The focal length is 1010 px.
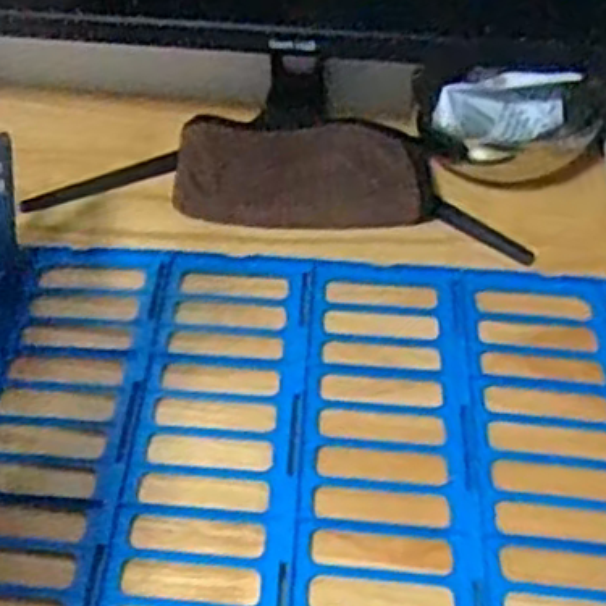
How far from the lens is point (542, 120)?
58.3 centimetres

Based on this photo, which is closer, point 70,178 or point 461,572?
point 461,572

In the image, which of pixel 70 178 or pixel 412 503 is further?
pixel 70 178

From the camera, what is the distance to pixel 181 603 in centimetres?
41.6

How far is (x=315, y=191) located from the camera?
591mm

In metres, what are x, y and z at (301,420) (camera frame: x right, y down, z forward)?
(-0.001, 0.057, 0.485)

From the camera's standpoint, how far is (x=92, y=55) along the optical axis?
68.7 cm

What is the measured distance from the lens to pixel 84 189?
0.608m

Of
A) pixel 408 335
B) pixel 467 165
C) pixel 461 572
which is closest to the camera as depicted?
pixel 461 572

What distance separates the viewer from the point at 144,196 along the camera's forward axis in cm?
60.6

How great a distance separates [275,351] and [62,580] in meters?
0.163

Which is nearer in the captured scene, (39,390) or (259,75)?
(39,390)

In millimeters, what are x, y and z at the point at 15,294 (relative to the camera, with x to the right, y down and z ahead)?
(-152, -5, 525)

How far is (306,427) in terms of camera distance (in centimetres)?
48.4

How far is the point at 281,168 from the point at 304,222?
0.120 feet

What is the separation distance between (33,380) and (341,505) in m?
0.169

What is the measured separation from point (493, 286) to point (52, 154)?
30.1 centimetres

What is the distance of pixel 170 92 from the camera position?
0.687 metres

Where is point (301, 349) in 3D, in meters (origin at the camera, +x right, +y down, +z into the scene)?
(-0.001, 0.024, 0.518)

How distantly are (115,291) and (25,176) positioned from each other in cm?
15.7

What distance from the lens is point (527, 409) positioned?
50.0cm

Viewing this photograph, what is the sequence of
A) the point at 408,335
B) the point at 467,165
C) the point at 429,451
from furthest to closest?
the point at 467,165 → the point at 408,335 → the point at 429,451

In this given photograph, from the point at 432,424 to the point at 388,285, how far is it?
0.318 ft
